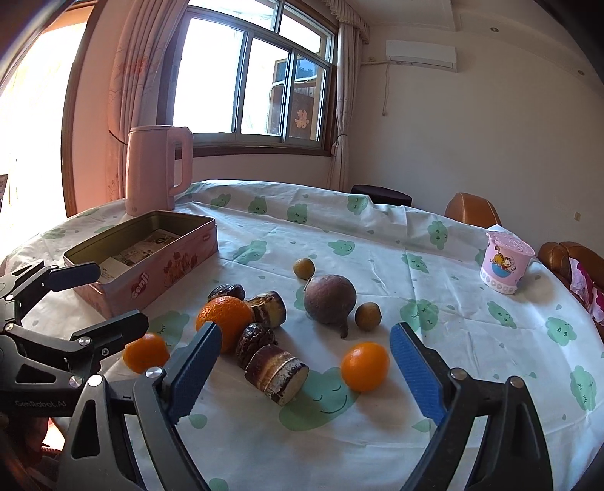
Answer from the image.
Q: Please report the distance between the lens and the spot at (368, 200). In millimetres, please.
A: Close to 463 millimetres.
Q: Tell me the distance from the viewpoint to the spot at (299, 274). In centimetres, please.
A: 28.1 centimetres, roughly.
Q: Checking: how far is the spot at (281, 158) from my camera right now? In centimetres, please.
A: About 176.5 centimetres.
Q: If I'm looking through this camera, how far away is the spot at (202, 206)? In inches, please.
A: It's roughly 19.2 inches from the lens.
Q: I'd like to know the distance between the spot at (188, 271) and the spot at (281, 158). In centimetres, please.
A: It's about 171.8 centimetres.
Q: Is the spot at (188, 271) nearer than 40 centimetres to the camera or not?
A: yes
